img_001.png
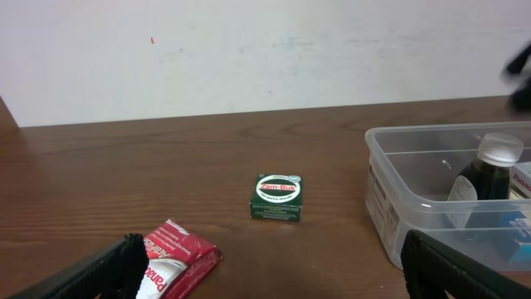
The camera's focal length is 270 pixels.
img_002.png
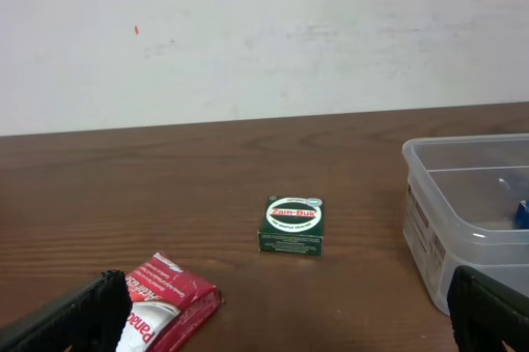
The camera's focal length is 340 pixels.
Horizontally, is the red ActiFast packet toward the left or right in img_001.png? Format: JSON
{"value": "left"}
